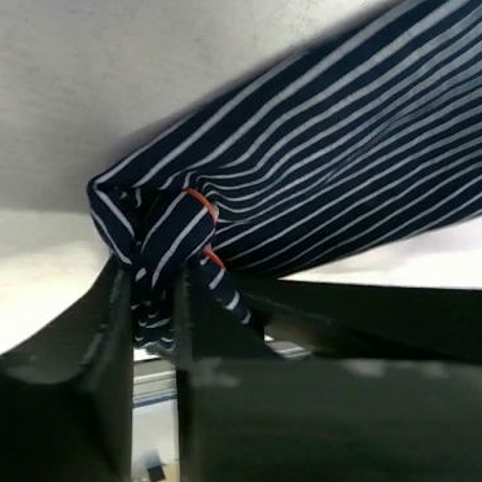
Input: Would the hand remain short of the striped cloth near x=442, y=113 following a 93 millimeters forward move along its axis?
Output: no
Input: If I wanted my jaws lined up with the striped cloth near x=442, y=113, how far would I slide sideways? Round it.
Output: 9 centimeters to the right
